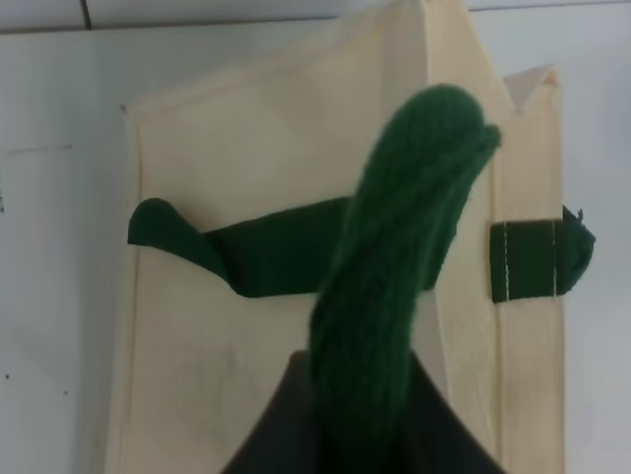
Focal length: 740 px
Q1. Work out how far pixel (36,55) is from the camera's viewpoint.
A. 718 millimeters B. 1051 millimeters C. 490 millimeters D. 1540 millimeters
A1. C

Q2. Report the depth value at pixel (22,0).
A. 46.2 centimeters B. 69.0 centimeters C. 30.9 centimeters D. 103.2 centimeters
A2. A

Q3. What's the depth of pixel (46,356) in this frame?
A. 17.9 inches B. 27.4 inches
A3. A

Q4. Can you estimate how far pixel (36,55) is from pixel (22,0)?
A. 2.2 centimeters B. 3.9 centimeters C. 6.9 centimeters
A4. B

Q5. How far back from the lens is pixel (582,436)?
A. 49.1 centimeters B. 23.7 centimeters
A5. A

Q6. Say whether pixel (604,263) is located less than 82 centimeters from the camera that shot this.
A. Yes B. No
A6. A

